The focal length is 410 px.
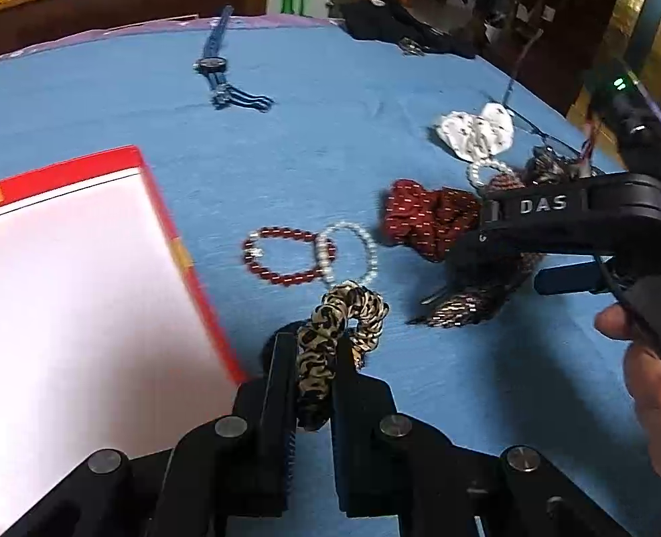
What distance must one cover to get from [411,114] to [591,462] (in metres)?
0.406

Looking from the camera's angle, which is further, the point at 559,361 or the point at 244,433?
the point at 559,361

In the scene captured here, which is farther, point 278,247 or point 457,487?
point 278,247

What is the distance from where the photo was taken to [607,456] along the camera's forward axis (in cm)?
21.3

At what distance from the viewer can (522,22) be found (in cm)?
264.0

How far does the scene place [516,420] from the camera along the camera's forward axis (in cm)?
22.8

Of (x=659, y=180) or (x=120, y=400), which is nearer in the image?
(x=659, y=180)

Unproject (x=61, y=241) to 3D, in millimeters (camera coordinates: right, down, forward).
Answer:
(-193, -16, 250)

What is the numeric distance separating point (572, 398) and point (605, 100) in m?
0.195

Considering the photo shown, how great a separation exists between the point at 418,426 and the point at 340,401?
2.0 centimetres

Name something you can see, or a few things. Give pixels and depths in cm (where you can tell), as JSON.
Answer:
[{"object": "white bead bracelet", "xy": [351, 254]}, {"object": "leopard-print scrunchie", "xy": [347, 311]}, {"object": "red bead bracelet", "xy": [280, 257]}, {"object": "red box", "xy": [151, 195], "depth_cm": 28.7}]

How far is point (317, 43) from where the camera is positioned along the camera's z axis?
22.64 inches

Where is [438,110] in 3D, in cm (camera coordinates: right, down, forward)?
(13.9, -19.7, 48.0)

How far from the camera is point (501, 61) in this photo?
251.5 cm

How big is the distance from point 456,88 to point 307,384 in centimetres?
55.7

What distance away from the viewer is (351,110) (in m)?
0.444

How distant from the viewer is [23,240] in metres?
0.243

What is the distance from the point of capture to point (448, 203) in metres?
0.312
